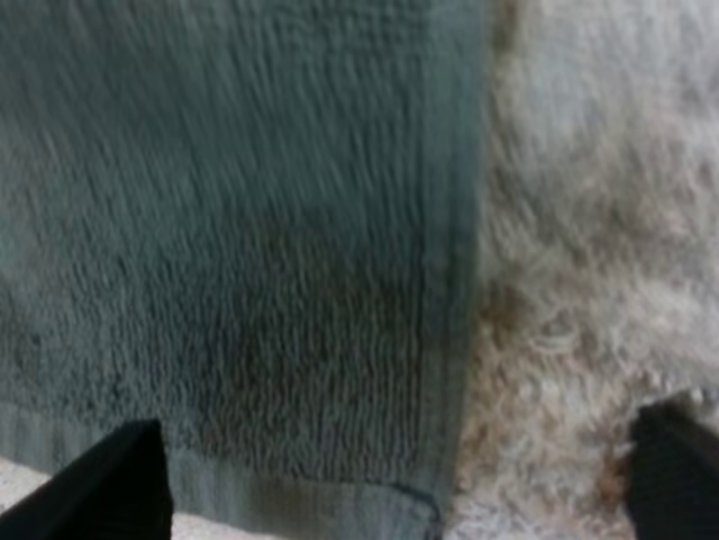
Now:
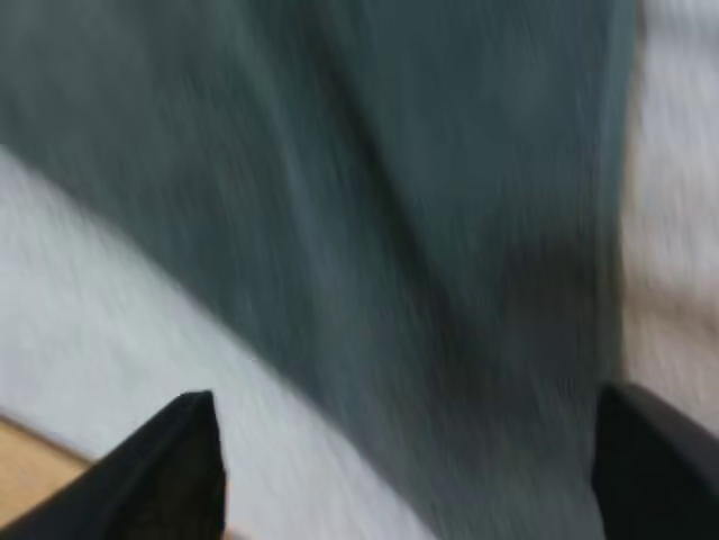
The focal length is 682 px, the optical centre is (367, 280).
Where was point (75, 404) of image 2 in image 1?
out of view
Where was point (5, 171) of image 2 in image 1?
out of view
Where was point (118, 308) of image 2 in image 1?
out of view
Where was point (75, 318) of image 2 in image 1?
out of view
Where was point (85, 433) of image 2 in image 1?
out of view
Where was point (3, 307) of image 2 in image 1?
out of view
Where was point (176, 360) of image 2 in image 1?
out of view
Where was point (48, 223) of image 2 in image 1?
out of view
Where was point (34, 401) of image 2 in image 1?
out of view
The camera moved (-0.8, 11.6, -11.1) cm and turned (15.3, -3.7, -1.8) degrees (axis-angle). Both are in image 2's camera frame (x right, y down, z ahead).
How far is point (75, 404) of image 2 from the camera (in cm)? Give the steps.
Match in image 1: out of view, so can't triangulate
Depth by eye ≈ 29.9 cm
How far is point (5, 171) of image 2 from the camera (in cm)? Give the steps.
Match in image 1: out of view, so can't triangulate
Depth by eye ≈ 29.6 cm
